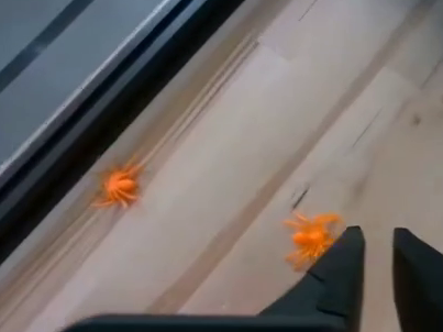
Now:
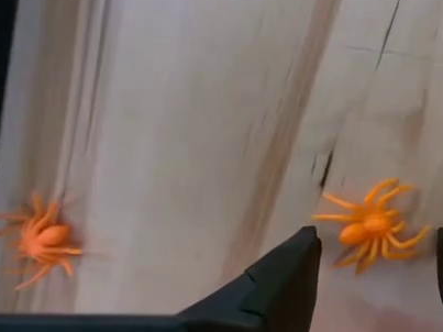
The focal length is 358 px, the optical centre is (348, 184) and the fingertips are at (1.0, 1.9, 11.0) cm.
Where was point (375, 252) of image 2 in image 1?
[309, 253]
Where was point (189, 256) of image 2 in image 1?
[199, 223]
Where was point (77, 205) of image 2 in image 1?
[149, 173]
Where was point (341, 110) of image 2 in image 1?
[321, 169]
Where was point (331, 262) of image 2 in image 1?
[285, 253]
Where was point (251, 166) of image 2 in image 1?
[259, 183]
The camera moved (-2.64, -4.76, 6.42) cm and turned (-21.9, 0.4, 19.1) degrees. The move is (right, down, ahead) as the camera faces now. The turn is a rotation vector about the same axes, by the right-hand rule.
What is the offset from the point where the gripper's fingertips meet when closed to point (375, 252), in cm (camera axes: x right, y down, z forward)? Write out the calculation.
In image 1: (309, 253)
Lens distortion: small
Without the rotation = (309, 253) rotated by (21.9, -0.4, -19.1) degrees = (309, 126)
Disparity in y = 126 - 252 = -126 px
Pixels from centre = 126 - 184 = -58 px
Depth = (focal length * move down - pixels from centre * move ahead) / disparity = (358 * (-4.76) - (-58) * 6.42) / (-126) = (-1704.08 - (-372.36)) / (-126) = -1331.72 / (-126) = 10.6 cm
Right of the camera = (x - centre x) * depth / focal length = (375 - 348) * 10.6 / 358 = 0.8 cm
Down from the camera = (y - centre y) * depth / focal length = (252 - 184) * 10.6 / 358 = 2.0 cm
Offset = (right, down, depth) - fingertips = (0.8, 2.0, 10.6) - (1.0, 1.9, 11.0) = (-0.2, 0.1, -0.4) cm
Between the fingers? yes
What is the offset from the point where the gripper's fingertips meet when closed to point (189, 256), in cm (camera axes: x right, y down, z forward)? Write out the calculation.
In image 1: (199, 223)
Lens distortion: small
Without the rotation = (199, 223) rotated by (21.9, -0.4, -19.1) degrees = (193, 135)
Disparity in y = 135 - 256 = -121 px
Pixels from centre = 135 - 184 = -49 px
Depth = (focal length * move down - pixels from centre * move ahead) / disparity = (358 * (-4.76) - (-49) * 6.42) / (-121) = (-1704.08 - (-314.58)) / (-121) = -1389.5 / (-121) = 11.5 cm
Right of the camera = (x - centre x) * depth / focal length = (189 - 348) * 11.5 / 358 = -5.1 cm
Down from the camera = (y - centre y) * depth / focal length = (256 - 184) * 11.5 / 358 = 2.3 cm
Offset = (right, down, depth) - fingertips = (-5.1, 2.3, 11.5) - (1.0, 1.9, 11.0) = (-6.1, 0.4, 0.5) cm
Between the fingers? no
